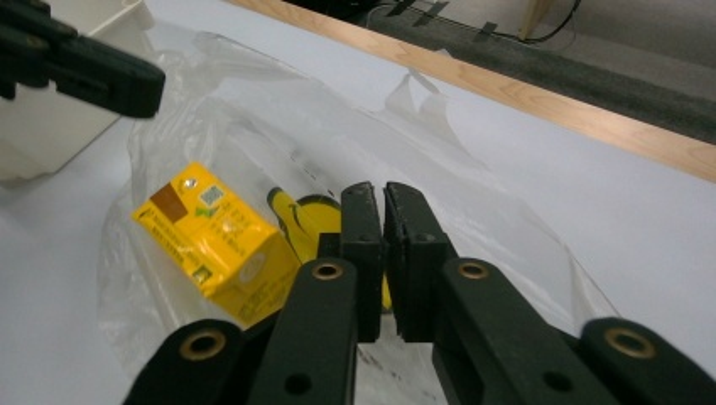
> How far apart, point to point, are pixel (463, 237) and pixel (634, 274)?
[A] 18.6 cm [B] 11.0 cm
B
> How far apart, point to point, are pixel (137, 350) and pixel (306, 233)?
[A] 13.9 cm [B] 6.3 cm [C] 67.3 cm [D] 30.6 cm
A
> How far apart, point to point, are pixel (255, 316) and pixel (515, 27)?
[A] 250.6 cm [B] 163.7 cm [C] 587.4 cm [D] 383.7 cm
B
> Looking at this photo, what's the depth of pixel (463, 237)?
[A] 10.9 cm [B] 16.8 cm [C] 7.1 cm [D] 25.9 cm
D
